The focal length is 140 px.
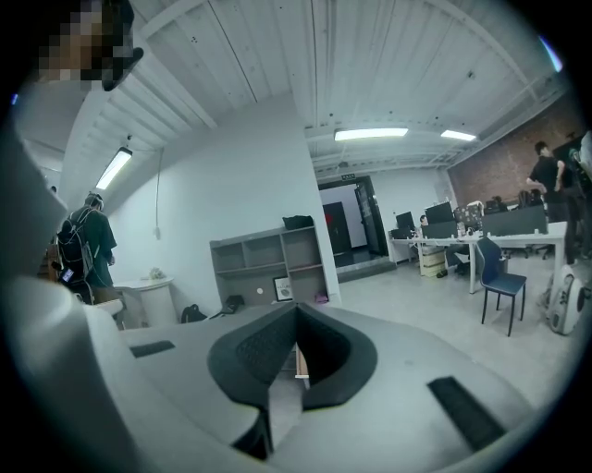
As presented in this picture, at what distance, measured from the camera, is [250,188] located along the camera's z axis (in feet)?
3.87

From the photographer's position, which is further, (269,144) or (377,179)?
(377,179)

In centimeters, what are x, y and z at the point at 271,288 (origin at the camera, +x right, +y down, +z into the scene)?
(-20.5, 48.3, 111.6)

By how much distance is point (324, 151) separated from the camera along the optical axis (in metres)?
2.46

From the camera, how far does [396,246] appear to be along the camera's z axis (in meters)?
3.36

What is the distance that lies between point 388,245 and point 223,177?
4034 millimetres

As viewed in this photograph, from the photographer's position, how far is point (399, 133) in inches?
59.65

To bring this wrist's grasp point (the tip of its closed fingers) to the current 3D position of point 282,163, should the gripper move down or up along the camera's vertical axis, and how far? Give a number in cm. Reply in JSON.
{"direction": "up", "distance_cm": 66.7}

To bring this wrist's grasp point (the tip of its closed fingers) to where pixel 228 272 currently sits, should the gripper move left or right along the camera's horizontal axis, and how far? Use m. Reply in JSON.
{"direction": "left", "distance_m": 0.549}

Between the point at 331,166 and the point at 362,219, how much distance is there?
189.7 cm

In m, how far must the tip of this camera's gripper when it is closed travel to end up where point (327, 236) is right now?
1.01

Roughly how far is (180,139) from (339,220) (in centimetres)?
412.8

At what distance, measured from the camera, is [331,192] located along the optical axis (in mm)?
4232

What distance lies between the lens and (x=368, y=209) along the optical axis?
3.79 metres

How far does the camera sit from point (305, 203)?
3.668ft

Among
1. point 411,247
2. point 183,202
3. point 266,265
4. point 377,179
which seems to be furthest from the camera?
point 377,179

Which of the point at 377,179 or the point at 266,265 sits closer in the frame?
the point at 266,265

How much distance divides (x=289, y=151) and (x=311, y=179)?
34.3 cm

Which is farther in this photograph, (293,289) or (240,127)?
(240,127)

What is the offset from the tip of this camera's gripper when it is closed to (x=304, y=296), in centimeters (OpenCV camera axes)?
(8.1, 47.5, 96.7)

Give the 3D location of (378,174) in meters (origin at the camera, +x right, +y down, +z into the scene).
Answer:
(2.400, -1.668, 3.500)

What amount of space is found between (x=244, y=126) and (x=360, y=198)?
12.413 feet

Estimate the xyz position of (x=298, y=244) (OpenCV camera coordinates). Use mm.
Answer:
(21, 102, 1113)

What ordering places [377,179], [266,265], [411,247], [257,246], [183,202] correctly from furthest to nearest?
[377,179] > [411,247] > [183,202] > [257,246] > [266,265]

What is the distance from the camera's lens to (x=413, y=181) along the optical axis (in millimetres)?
3305

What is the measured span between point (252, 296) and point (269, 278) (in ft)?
0.76

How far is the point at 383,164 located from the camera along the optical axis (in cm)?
319.1
